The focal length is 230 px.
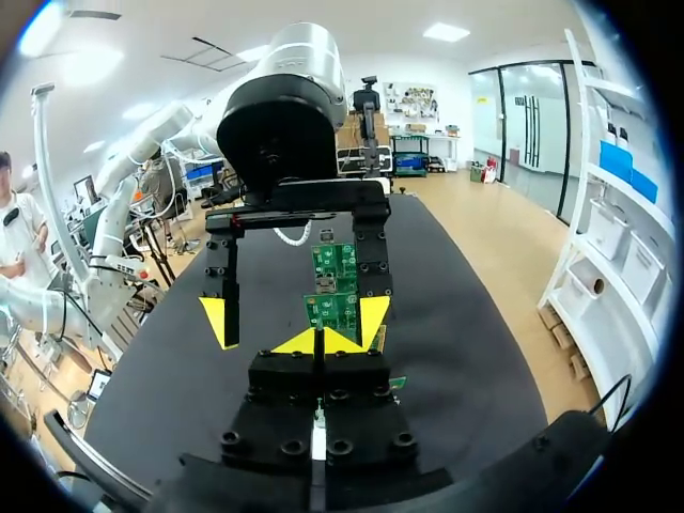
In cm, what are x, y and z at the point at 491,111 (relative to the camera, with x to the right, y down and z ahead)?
(311.9, -263.9, 285.4)

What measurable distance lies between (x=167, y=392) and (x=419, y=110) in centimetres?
467.3

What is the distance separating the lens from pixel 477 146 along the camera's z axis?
140.91 inches

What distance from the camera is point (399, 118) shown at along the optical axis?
350.4cm

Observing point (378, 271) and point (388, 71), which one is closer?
point (378, 271)

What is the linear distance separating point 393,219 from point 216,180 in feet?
7.54

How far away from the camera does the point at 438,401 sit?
0.20 m

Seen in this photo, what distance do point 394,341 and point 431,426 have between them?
0.442 feet

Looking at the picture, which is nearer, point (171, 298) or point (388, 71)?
point (171, 298)

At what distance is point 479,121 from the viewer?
10.625 feet

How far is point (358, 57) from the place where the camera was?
2.92 metres

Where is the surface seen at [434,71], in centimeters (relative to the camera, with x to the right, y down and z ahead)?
(203.4, -341.6, 293.7)

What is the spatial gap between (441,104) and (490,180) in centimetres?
172.0

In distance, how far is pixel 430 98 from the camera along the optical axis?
3.25 metres

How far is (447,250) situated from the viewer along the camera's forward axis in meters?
0.45

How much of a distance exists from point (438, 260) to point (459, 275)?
5.9 cm

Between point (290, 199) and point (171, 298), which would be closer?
point (290, 199)

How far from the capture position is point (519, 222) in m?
1.89

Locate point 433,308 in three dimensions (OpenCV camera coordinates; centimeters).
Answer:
(16.7, 9.4, 32.2)

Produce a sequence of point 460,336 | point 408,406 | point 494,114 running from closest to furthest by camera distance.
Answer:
point 408,406, point 460,336, point 494,114

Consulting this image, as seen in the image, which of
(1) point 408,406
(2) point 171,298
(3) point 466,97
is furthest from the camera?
(3) point 466,97

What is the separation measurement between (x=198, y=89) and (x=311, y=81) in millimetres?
5100

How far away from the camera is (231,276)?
0.15 metres
